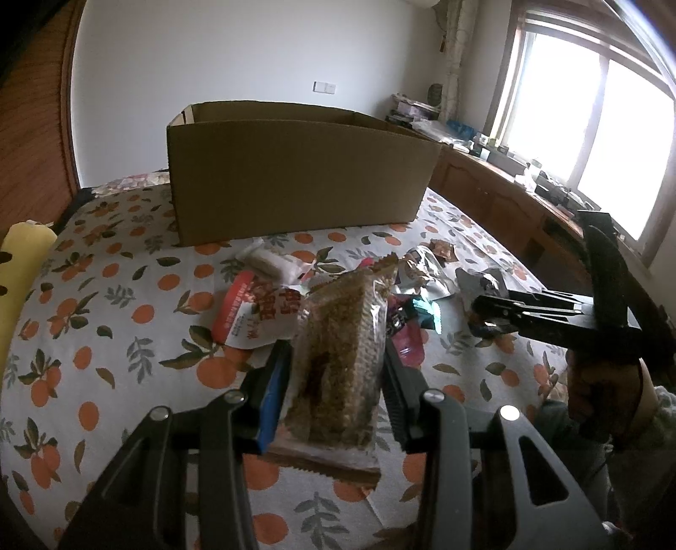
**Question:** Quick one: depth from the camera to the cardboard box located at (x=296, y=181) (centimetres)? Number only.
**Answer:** 23.8

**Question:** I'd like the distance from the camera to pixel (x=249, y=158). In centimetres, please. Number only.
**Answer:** 20.1

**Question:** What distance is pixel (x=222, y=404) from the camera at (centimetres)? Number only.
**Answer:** 7.1

